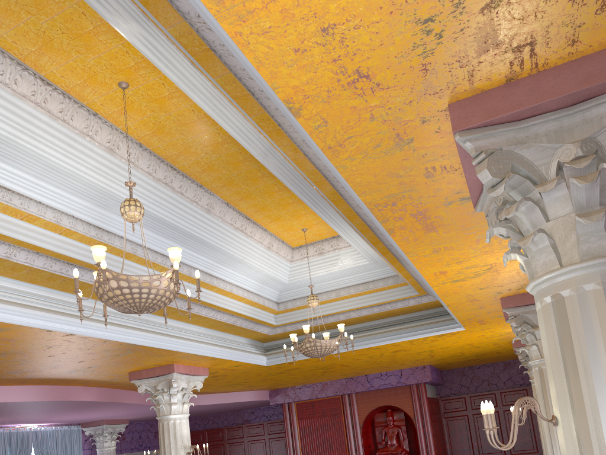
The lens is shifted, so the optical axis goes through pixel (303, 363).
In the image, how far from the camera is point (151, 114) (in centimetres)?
489

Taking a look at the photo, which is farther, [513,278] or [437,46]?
[513,278]

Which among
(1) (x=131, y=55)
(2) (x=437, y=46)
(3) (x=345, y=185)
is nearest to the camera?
(2) (x=437, y=46)

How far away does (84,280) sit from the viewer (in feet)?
19.5

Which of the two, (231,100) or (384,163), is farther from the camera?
(231,100)

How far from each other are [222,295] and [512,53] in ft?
20.7

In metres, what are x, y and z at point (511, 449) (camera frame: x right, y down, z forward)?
(6.13, 2.53, 14.90)

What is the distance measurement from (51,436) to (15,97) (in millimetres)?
12724

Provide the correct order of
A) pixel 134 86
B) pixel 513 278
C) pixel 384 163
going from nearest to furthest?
pixel 384 163 → pixel 134 86 → pixel 513 278

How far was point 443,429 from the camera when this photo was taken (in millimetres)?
15720

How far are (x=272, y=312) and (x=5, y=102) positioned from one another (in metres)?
5.92

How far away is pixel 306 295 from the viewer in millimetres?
9430

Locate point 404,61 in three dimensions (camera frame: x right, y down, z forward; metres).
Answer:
(0.43, -1.29, 2.17)

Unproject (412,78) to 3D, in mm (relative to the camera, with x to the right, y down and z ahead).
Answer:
(492, -1285, 2284)

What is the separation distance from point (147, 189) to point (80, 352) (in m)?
2.70

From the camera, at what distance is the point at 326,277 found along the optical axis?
9.02 meters

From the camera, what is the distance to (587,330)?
2.40m

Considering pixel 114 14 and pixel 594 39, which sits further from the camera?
pixel 114 14

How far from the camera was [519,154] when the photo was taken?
2487 mm

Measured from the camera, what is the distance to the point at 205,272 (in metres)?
7.51

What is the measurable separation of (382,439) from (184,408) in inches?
284

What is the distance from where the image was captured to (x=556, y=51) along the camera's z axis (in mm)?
2218

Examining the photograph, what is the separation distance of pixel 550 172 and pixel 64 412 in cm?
1202
